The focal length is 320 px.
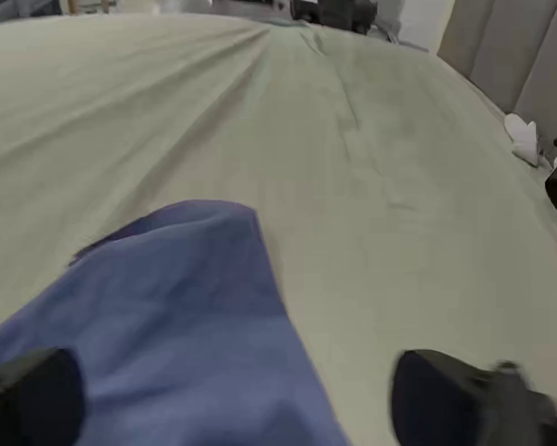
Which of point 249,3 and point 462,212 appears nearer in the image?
point 462,212

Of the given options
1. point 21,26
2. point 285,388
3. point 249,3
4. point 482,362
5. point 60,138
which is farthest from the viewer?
point 249,3

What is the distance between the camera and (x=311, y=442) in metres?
0.141

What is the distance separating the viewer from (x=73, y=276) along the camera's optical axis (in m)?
0.159

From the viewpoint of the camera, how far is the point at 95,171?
0.774ft

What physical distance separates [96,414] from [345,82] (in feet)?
1.585

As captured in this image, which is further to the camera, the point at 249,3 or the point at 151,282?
the point at 249,3

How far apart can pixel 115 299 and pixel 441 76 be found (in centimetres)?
69.8

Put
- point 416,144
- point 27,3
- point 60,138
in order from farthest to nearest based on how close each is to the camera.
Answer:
1. point 27,3
2. point 416,144
3. point 60,138

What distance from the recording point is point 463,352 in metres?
0.194

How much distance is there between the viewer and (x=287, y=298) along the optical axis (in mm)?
199

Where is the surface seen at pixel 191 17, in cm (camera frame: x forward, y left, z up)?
(57.8, 17.7, 43.4)

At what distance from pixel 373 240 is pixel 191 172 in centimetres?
15.5

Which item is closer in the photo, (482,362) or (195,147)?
(482,362)

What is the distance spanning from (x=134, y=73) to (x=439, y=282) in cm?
41.7

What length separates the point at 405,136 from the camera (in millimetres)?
368

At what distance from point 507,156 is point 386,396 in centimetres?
41.8

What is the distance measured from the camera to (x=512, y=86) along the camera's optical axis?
0.497m

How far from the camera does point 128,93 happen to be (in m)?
0.327

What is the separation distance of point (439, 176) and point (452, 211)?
0.053 meters

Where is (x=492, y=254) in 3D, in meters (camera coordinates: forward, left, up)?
(0.263, -0.201, -0.032)

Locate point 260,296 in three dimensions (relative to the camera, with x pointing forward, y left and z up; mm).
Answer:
(193, 10, -44)

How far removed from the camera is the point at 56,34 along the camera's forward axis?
45.2cm
